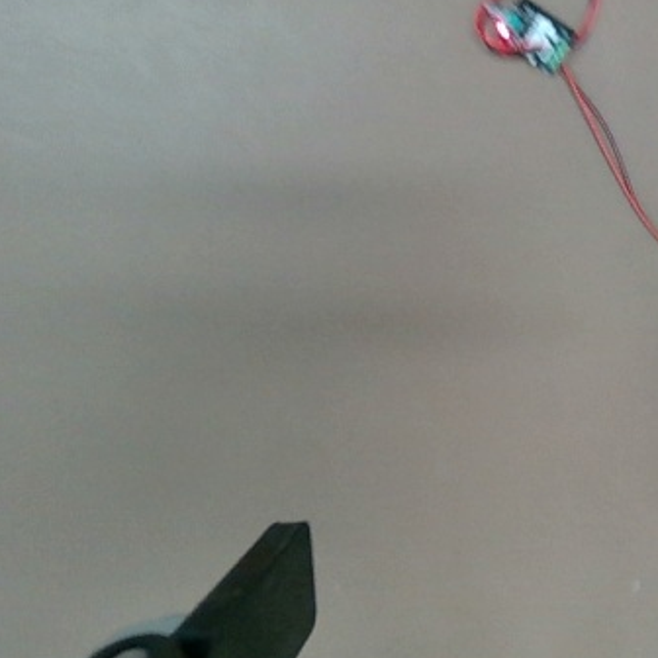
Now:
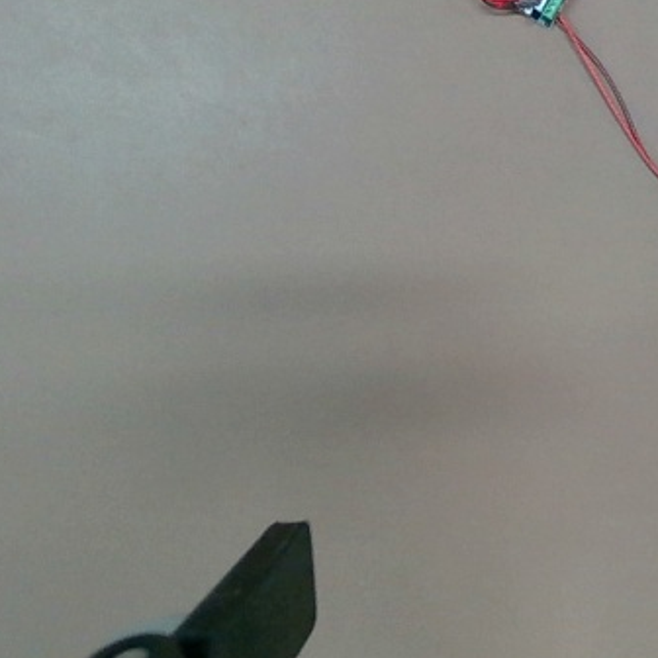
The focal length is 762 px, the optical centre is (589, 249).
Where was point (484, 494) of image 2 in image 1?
[461, 515]
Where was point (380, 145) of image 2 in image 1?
[378, 179]
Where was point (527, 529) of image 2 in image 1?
[501, 550]
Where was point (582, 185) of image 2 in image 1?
[574, 230]
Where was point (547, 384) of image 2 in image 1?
[528, 417]
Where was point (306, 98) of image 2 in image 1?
[307, 128]
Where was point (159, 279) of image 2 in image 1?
[155, 292]
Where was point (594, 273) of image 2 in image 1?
[580, 315]
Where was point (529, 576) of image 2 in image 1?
[500, 593]
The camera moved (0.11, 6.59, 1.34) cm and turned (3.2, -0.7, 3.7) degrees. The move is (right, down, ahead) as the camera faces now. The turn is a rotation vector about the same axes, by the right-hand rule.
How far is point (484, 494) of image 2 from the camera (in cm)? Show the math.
Match in image 1: (461, 515)
Lens distortion: small
With the camera's turn undone = (461, 515) rotated by (-3.2, 0.7, -3.7) degrees = (487, 571)
Parallax in y = 571 - 494 = 77 px
Pixels from centre = 571 - 249 = 322 px
Depth = (focal length · move down - pixels from centre · move ahead) / parallax = (762 · 6.59 - 322 · 1.34) / 77 = (5021.58 - 431.48) / 77 = 4590.1 / 77 = 59.6 cm
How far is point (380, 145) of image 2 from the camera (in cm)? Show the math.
Match in image 1: (378, 179)
Lens distortion: small
With the camera's turn undone = (378, 179) rotated by (-3.2, 0.7, -3.7) degrees = (386, 235)
Parallax in y = 235 - 145 = 90 px
Pixels from centre = 235 - 249 = -14 px
Depth = (focal length · move down - pixels from centre · move ahead) / parallax = (762 · 6.59 - (-14) · 1.34) / 90 = (5021.58 - (-18.76)) / 90 = 5040.34 / 90 = 56.0 cm
